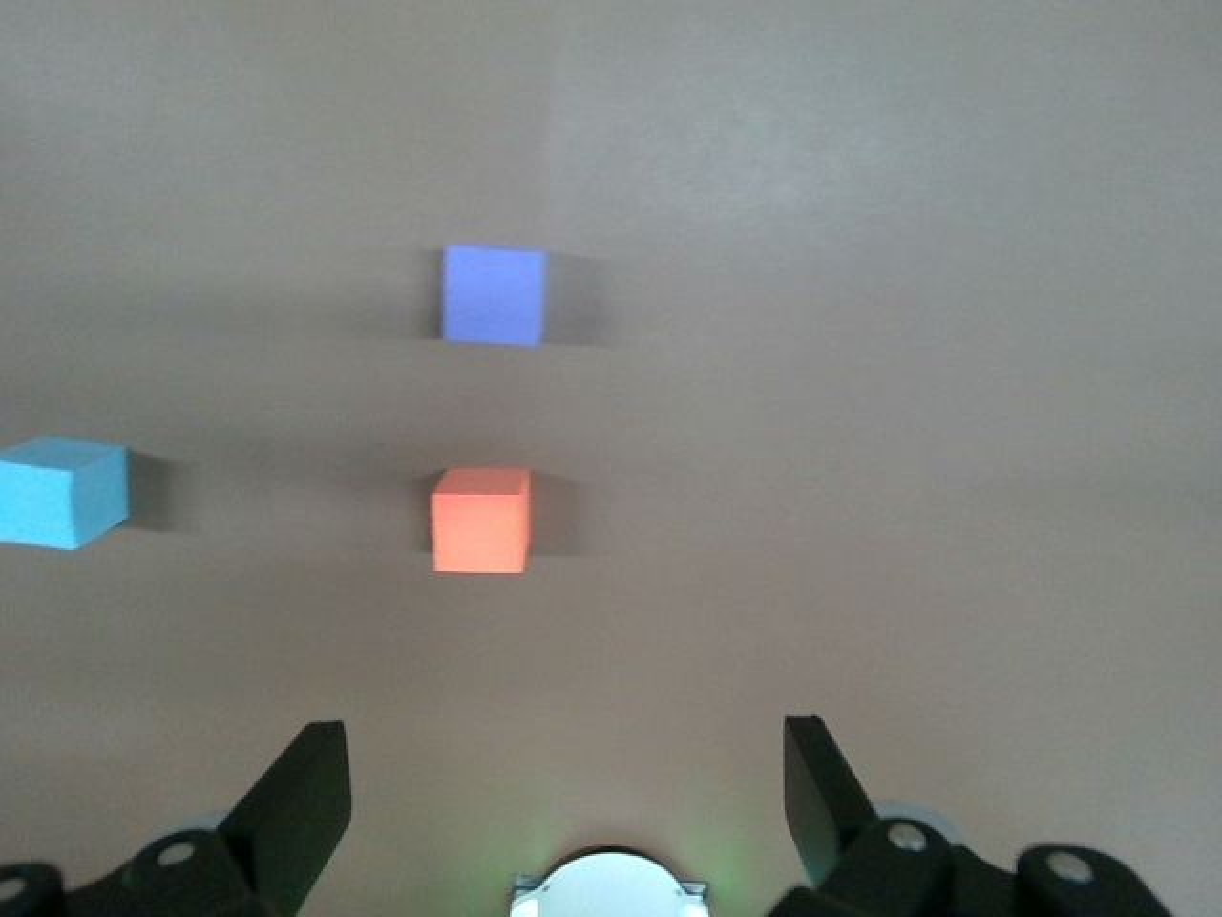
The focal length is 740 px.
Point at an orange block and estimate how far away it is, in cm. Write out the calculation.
Location: (480, 522)
Edge pixels: (481, 469), (481, 574)
Size in pixels = 574 - 469 = 105 px
Real size ≈ 8.0 cm
Depth = focal length × real size / size in pixels = 740 × 8.0 / 105 = 56.4 cm
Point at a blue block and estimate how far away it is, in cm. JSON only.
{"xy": [63, 491], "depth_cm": 50.5}
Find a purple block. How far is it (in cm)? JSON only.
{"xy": [495, 295], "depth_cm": 47.3}
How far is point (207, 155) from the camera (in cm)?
50.1
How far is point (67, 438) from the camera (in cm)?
56.1
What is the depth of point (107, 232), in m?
0.52
